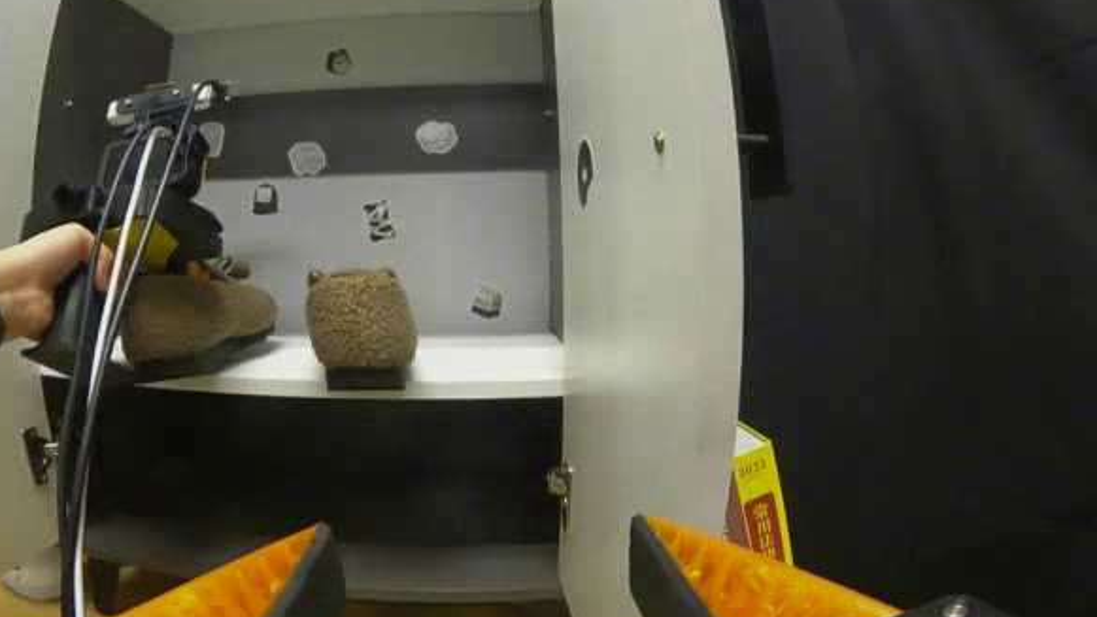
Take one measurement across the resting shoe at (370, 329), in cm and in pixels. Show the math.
Physical size ≈ 7.5 cm
Opposite edges: (309, 332), (416, 327)
Size in pixels = √((416 - 309)² + (332 - 327)²) = 107 px
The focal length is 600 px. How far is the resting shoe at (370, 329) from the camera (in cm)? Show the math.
Depth = focal length · physical size / size in pixels = 600 · 7.5 / 107 = 42.1 cm
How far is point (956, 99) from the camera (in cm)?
67.9
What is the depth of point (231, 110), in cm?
74.5
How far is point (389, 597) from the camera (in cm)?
40.2
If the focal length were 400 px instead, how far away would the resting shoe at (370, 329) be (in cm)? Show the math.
Depth = focal length · physical size / size in pixels = 400 · 7.5 / 107 = 28.0 cm
